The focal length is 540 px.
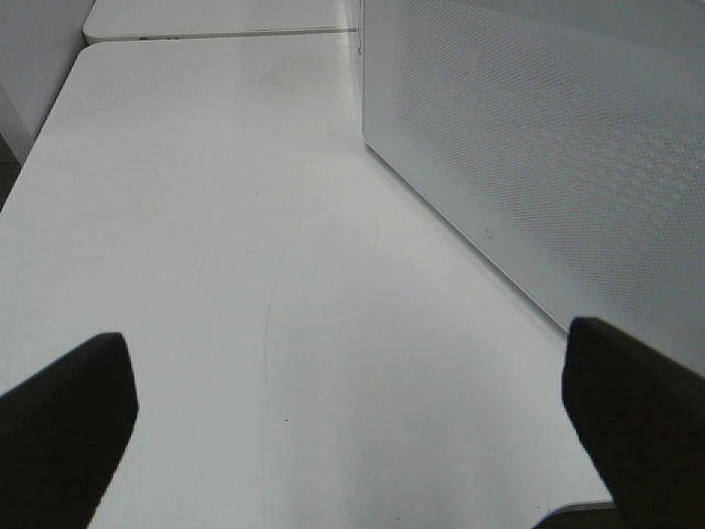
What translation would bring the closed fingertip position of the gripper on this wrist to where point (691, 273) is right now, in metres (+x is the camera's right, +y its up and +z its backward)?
(0.177, 0.014, -0.164)

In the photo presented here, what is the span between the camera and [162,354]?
0.400m

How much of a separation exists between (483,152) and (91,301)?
32.2 centimetres

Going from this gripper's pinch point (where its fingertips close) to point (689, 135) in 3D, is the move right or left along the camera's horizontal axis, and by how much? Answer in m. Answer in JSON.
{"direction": "right", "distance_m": 0.157}

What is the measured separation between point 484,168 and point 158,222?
28.6cm

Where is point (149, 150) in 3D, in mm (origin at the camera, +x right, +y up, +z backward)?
(-203, 91, -551)

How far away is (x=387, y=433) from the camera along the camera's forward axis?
358mm

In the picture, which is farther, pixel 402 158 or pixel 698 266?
pixel 402 158

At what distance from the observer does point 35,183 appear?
0.524m

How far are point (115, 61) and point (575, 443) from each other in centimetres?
62.9

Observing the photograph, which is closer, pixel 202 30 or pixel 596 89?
pixel 596 89

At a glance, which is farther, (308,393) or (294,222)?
(294,222)

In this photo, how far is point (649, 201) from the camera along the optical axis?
0.948ft

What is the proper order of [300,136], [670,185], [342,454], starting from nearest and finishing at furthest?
[670,185]
[342,454]
[300,136]

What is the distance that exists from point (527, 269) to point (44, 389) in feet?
1.201

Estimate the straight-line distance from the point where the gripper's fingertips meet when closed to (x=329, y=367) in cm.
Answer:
27.6

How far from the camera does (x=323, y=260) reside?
0.453m

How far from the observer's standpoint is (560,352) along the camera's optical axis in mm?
393

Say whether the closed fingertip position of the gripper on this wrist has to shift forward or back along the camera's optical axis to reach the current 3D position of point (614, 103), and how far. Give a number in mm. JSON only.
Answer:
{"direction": "forward", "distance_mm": 162}

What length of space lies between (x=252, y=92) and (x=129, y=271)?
0.261 m

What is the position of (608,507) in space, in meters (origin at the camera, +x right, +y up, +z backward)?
(0.154, -0.159, -0.327)

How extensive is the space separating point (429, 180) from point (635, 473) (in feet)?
1.259

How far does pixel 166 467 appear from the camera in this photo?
0.348 metres

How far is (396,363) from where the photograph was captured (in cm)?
39.1

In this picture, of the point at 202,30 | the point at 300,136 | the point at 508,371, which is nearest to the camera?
the point at 508,371

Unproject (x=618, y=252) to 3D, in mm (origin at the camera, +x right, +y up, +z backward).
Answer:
(157, -7, -322)

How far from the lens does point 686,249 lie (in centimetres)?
28.2
